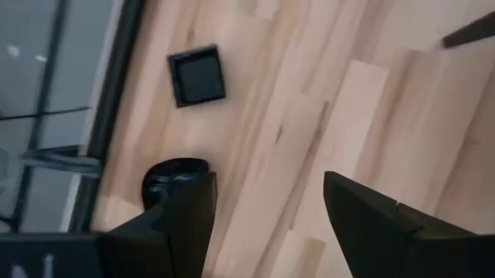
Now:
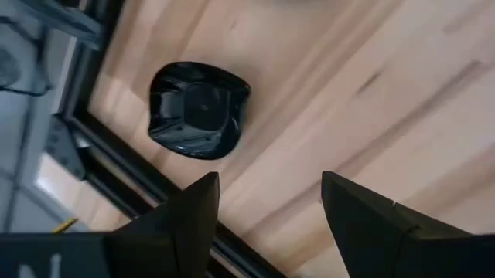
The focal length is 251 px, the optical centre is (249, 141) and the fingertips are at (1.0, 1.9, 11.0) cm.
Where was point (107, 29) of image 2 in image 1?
[102, 162]
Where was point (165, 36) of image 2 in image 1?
[144, 152]
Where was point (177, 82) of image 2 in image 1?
[160, 176]
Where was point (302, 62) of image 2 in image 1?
[236, 136]
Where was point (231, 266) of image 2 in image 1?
out of view
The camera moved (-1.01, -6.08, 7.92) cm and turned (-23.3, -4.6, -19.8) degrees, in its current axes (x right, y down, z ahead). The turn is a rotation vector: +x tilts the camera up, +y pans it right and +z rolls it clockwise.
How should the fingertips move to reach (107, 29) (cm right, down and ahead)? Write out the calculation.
In image 1: (102, 162)
Lens distortion: small
Corrected for the turn = (102, 162) rotated by (23.3, 4.6, 19.8) degrees = (136, 9)
Disparity in x = 136 - 107 = 29 px
Pixels from centre = 136 - 249 = -113 px
Depth = (focal length * move right - pixels from centre * move ahead) / disparity = (251 * (-1.01) - (-113) * 7.92) / 29 = (-253.51 - (-894.96)) / 29 = 641.45 / 29 = 22.1 cm
Right of the camera: about -12.6 cm
Down from the camera: about -10.0 cm
Offset = (right, down, depth) - fingertips = (-12.6, -10.0, 22.1) - (1.0, 1.9, 11.0) = (-13.6, -11.9, 11.1) cm
Between the fingers? no
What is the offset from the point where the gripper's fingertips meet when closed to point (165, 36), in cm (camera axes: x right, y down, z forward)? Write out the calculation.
In image 1: (144, 152)
Lens distortion: small
Corrected for the turn = (144, 152) rotated by (23.3, 4.6, 19.8) degrees = (179, 12)
Disparity in y = 12 - 36 = -24 px
Pixels from centre = 12 - 141 = -129 px
Depth = (focal length * move down - pixels from centre * move ahead) / disparity = (251 * (-6.08) - (-129) * 7.92) / (-24) = (-1526.08 - (-1021.68)) / (-24) = -504.4 / (-24) = 21.0 cm
Right of the camera = (x - centre x) * depth / focal length = (165 - 249) * 21.0 / 251 = -7.0 cm
Down from the camera = (y - centre y) * depth / focal length = (36 - 141) * 21.0 / 251 = -8.8 cm
Offset = (right, down, depth) - fingertips = (-7.0, -8.8, 21.0) - (1.0, 1.9, 11.0) = (-8.0, -10.7, 10.0) cm
Between the fingers? no
